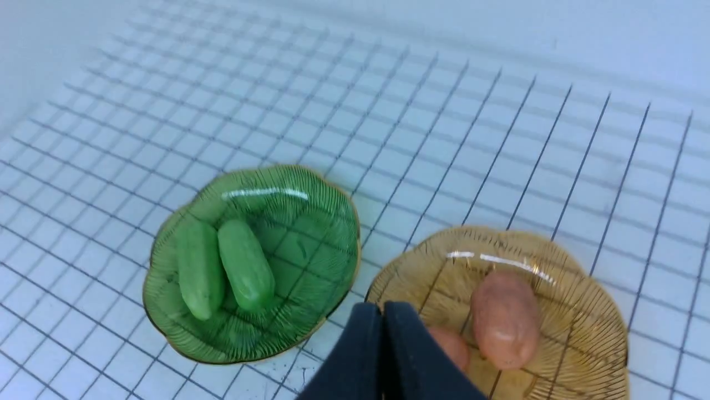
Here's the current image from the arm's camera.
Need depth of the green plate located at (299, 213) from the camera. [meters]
0.621 meters

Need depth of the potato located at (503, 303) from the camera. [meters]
0.458 meters

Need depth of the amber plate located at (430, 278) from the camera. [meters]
0.545 meters

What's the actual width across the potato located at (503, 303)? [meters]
0.062 meters

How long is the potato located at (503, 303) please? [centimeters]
9.0 centimeters

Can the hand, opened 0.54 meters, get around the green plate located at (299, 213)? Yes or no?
yes

